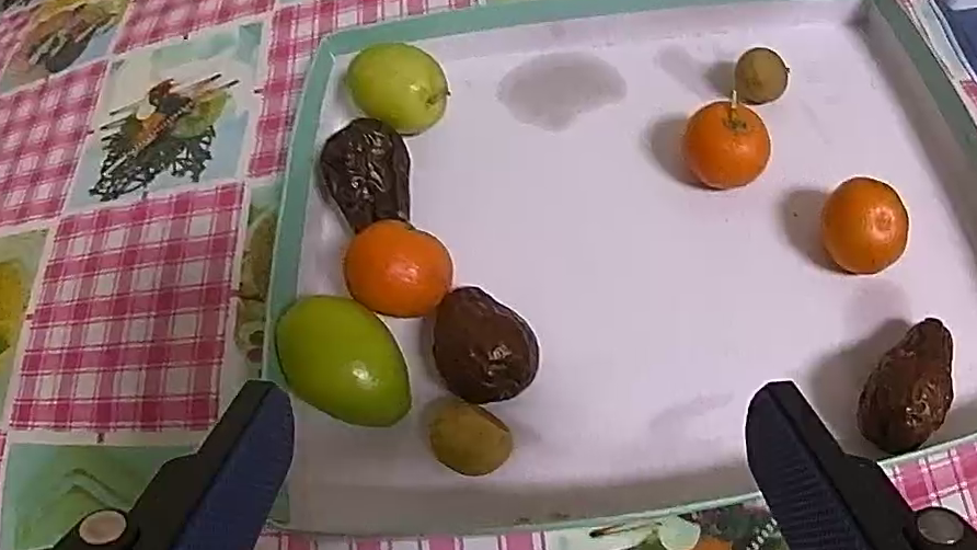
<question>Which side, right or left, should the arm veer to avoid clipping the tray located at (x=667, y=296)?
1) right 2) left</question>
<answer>2</answer>
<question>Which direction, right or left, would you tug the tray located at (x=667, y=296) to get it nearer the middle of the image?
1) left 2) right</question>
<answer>1</answer>
